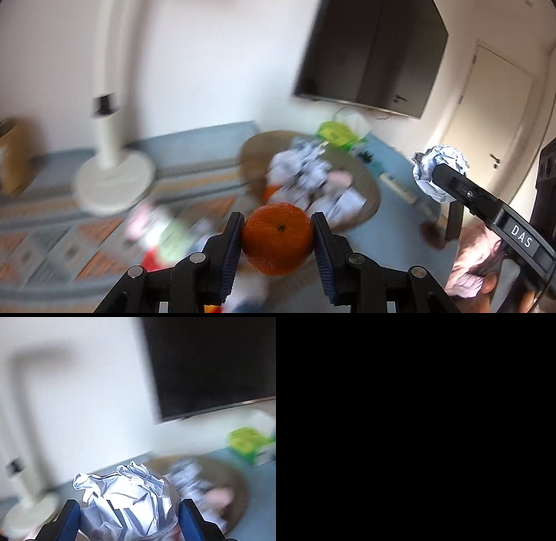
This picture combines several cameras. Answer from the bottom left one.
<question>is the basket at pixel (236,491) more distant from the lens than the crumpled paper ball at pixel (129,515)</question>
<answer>Yep.</answer>
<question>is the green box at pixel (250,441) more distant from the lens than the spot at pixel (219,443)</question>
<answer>Nope.</answer>
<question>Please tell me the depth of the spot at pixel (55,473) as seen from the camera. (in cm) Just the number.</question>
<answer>54.6</answer>
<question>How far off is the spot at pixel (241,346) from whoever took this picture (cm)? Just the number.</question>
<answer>42.9</answer>
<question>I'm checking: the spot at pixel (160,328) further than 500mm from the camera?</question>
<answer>Nope.</answer>
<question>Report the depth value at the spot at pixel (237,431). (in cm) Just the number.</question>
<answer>57.4</answer>
